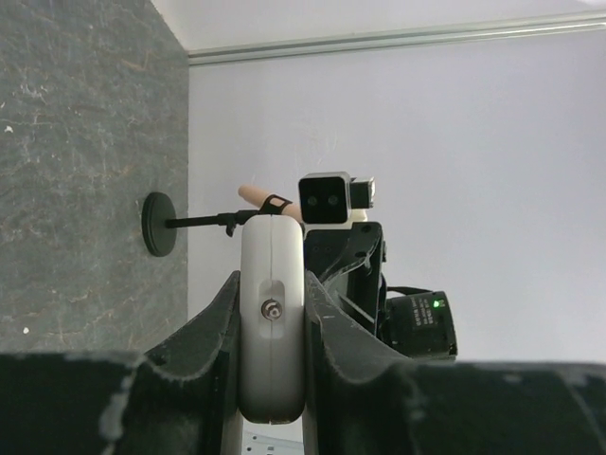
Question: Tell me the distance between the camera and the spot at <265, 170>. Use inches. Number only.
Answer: 36.1

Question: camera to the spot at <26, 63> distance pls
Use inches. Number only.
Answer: 16.2

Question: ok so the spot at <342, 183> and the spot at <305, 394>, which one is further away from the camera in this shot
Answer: spot at <342, 183>

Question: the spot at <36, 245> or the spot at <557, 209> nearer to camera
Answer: spot at <36, 245>

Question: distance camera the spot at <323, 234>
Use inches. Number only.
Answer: 12.9

